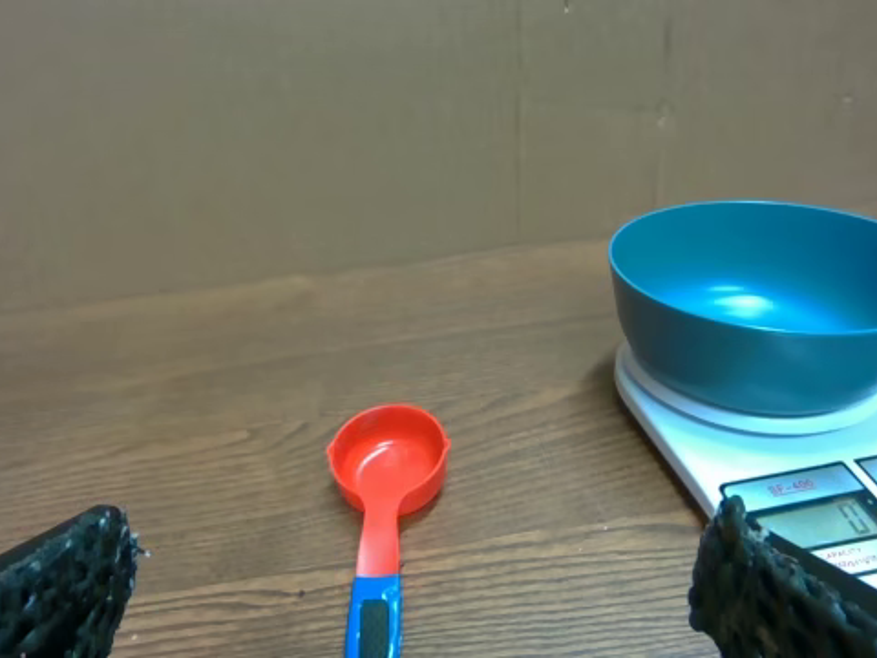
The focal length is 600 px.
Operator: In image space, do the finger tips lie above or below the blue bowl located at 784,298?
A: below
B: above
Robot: A
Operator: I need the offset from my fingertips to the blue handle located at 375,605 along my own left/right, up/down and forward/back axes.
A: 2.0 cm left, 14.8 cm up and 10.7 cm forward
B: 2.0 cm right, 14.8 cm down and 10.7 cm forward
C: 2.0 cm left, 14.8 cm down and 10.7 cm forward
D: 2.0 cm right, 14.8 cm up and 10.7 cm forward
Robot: C
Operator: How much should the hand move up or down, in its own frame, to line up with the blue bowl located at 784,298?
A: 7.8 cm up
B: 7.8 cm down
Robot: B
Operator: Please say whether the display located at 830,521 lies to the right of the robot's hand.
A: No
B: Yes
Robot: B
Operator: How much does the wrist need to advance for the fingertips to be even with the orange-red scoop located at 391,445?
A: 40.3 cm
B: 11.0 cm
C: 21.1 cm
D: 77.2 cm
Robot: C
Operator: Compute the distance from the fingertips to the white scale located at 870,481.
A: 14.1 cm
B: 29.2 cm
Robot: B
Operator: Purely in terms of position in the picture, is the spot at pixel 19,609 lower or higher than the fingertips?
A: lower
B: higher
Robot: A
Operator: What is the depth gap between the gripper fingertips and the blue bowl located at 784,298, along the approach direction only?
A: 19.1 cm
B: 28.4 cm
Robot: B
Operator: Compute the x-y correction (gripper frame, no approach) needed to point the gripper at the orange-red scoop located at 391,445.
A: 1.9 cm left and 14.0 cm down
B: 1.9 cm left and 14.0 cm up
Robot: A
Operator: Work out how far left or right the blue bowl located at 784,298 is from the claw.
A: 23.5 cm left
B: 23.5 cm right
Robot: B
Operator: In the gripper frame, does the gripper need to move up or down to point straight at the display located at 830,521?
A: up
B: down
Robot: B
